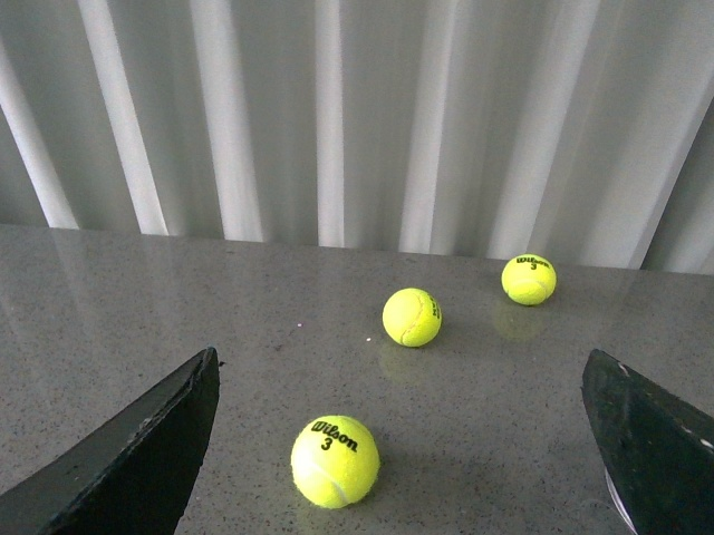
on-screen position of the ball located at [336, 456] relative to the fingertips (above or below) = below
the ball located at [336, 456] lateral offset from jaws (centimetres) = left by 2
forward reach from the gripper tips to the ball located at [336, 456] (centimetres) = 14
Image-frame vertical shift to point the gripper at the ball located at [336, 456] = down
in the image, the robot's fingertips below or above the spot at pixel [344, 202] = below
